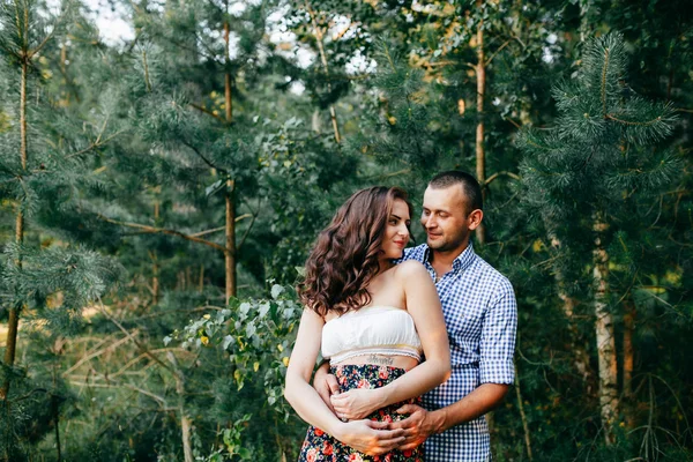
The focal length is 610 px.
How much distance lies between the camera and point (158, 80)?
4.19 m

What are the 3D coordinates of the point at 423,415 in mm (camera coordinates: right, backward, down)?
(254, -2025, 610)

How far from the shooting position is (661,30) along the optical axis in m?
3.49

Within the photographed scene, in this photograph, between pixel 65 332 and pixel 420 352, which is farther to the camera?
pixel 65 332

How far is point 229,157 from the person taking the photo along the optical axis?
425cm

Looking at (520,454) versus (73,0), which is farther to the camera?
(520,454)

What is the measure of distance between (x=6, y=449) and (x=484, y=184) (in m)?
3.26

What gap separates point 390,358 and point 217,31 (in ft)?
11.6

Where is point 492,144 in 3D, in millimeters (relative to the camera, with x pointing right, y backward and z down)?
(1033, -4328, -609)

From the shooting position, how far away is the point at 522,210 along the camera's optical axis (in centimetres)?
323

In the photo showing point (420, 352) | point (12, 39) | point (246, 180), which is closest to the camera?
point (420, 352)

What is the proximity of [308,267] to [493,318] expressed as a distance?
0.71 m

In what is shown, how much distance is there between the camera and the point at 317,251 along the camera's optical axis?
2305 millimetres

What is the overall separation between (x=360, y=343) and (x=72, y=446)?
12.6 feet

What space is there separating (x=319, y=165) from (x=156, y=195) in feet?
9.15

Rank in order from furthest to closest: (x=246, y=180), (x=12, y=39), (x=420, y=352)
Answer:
(x=246, y=180), (x=12, y=39), (x=420, y=352)

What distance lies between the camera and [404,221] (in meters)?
2.26

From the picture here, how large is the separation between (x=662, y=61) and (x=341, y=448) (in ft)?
9.48

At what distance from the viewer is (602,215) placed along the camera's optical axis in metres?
3.16

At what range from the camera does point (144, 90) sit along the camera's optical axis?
4.15m

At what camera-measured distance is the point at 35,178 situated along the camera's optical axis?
11.8 feet

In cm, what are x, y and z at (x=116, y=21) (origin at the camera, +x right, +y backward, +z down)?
(-223, -593, -203)

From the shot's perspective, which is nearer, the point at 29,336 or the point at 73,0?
the point at 73,0
